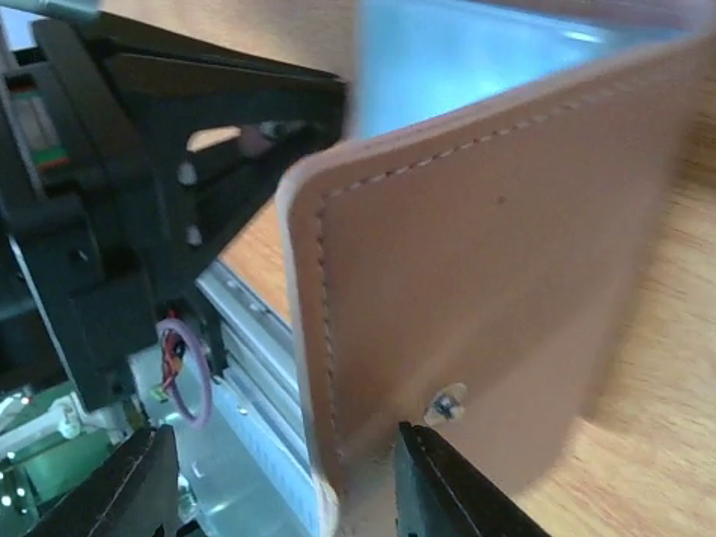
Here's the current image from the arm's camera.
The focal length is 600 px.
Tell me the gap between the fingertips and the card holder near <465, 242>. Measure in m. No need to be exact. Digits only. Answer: 0.04
